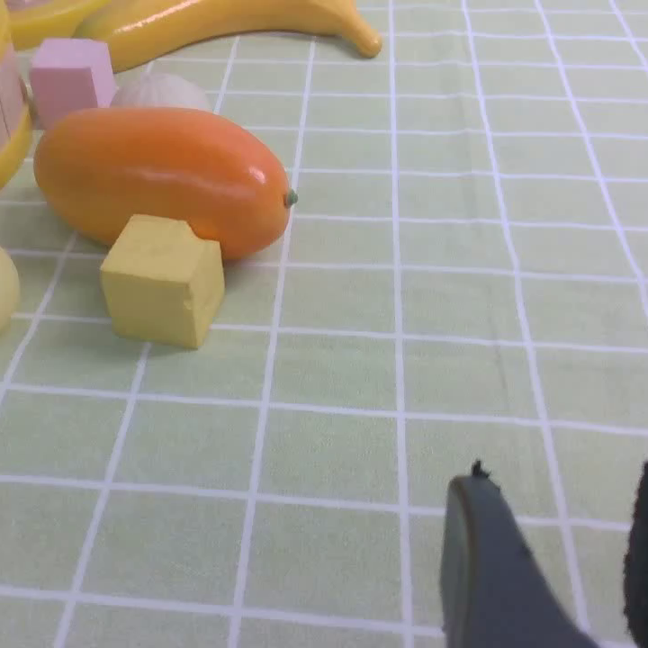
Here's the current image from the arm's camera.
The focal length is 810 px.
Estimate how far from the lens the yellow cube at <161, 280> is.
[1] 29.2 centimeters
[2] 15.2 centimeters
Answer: [1] 29.2 centimeters
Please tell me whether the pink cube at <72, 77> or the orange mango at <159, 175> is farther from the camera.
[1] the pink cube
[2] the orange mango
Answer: [1] the pink cube
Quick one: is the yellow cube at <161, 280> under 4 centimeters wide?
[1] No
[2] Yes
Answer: [1] No
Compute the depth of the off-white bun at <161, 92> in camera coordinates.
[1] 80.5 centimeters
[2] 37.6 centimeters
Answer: [2] 37.6 centimeters
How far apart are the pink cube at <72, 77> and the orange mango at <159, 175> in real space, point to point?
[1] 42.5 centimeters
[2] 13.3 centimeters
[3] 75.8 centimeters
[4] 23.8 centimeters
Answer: [2] 13.3 centimeters
